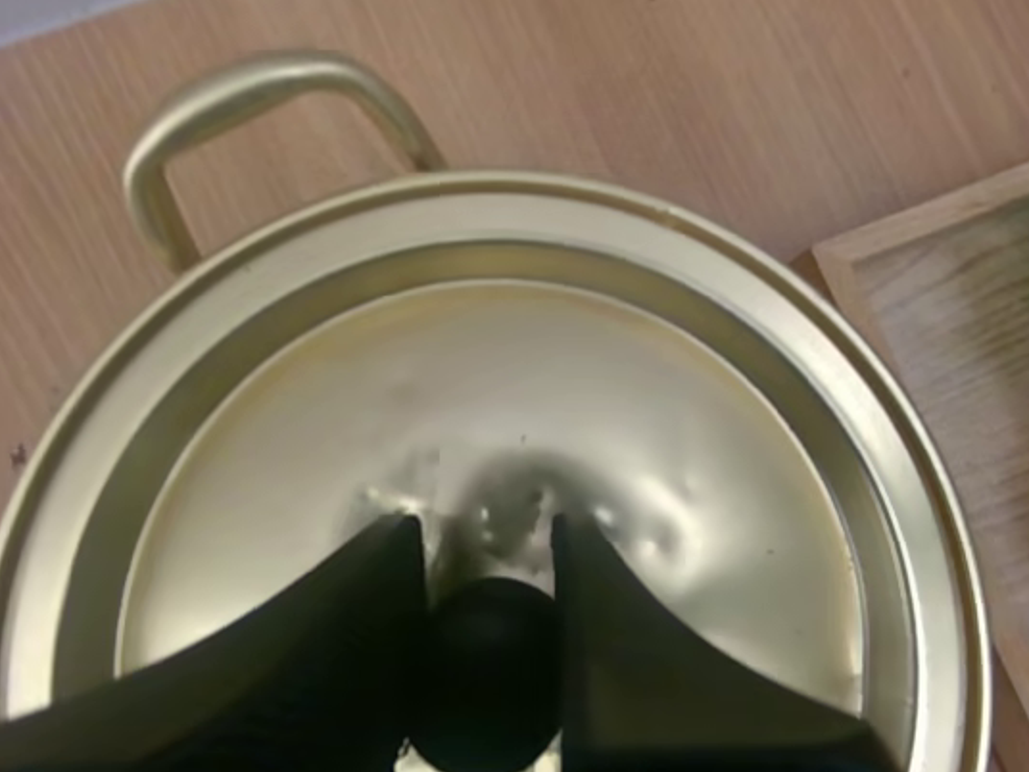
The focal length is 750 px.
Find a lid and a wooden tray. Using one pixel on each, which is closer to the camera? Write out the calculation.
Lid: at (482, 354), depth ~ 14.2 cm
Wooden tray: at (939, 283), depth ~ 21.1 cm
Comparison: 14.2 < 21.1
Closer: lid
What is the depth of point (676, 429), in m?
0.141
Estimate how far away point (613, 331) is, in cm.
14.2
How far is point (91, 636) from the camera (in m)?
0.129
